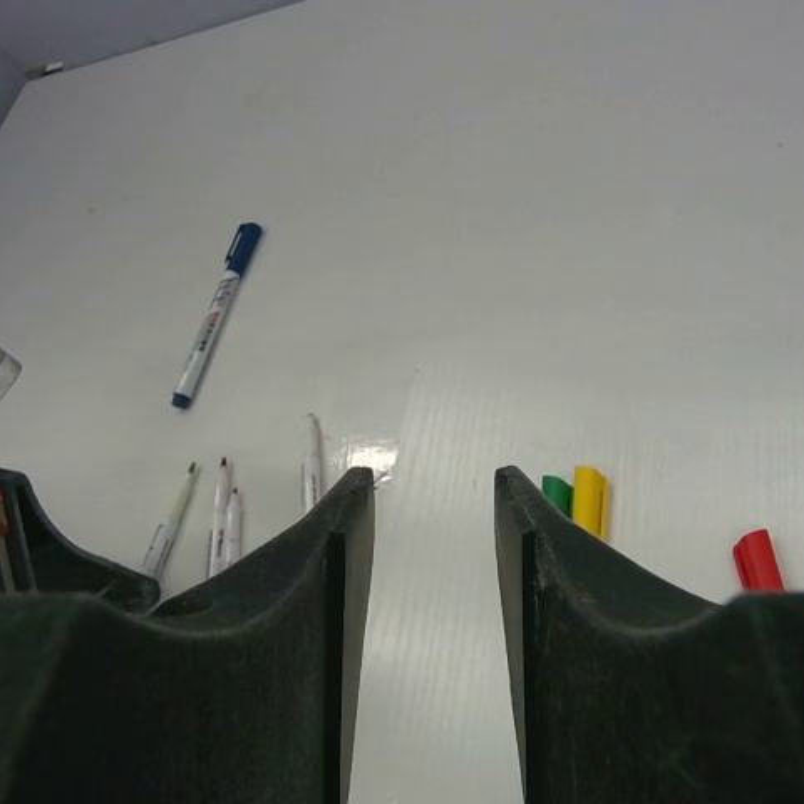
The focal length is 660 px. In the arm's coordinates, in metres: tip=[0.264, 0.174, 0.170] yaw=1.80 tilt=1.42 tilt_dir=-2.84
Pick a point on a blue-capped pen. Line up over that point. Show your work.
Blue-capped pen: pixel (218, 305)
Where the gripper would land: (582, 615)
Offset right in the image ≈ -0.216 m
Offset up in the image ≈ 0.214 m
Image right, in the arm's axes = (cos(yaw), sin(yaw)) = (cos(1.80), sin(1.80)) = (-0.227, 0.974)
Image up, in the arm's axes = (-sin(yaw), cos(yaw)) = (-0.974, -0.227)
Move = offset right * image right + offset up * image up = -0.216 * (-0.227, 0.974) + 0.214 * (-0.974, -0.227) = (-0.159, -0.259) m
New position = tip + move = (0.264, 0.174) + (-0.159, -0.259) = (0.105, -0.085) m
Length of the move = sqrt((-0.159)^2 + (-0.259)^2) = 0.304 m
Lined up before the move (within 0.02 m)? 0.304 >= 0.02, so no
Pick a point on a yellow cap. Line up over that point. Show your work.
Yellow cap: pixel (590, 499)
Where the gripper would land: (582, 615)
Offset right in the image ≈ 0.011 m
Offset up in the image ≈ 0.046 m
Image right, in the arm's axes = (cos(yaw), sin(yaw)) = (cos(1.80), sin(1.80)) = (-0.227, 0.974)
Image up, in the arm's axes = (-sin(yaw), cos(yaw)) = (-0.974, -0.227)
Move = offset right * image right + offset up * image up = 0.011 * (-0.227, 0.974) + 0.046 * (-0.974, -0.227) = (-0.047, 0.000) m
New position = tip + move = (0.264, 0.174) + (-0.047, 0.000) = (0.217, 0.174) m
Length of the move = sqrt((-0.047)^2 + 0.000^2) = 0.047 m
Lined up before the move (within 0.02 m)? 0.047 >= 0.02, so no
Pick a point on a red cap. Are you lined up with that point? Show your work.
Red cap: pixel (757, 558)
Where the gripper would land: (582, 615)
Offset right in the image ≈ 0.071 m
Offset up in the image ≈ 0.013 m
Image right, in the arm's axes = (cos(yaw), sin(yaw)) = (cos(1.80), sin(1.80)) = (-0.227, 0.974)
Image up, in the arm's axes = (-sin(yaw), cos(yaw)) = (-0.974, -0.227)
Move = offset right * image right + offset up * image up = 0.071 * (-0.227, 0.974) + 0.013 * (-0.974, -0.227) = (-0.029, 0.066) m
New position = tip + move = (0.264, 0.174) + (-0.029, 0.066) = (0.235, 0.240) m
Length of the move = sqrt((-0.029)^2 + 0.066^2) = 0.072 m
Lined up (within 0.02 m)? 0.072 >= 0.02, so no
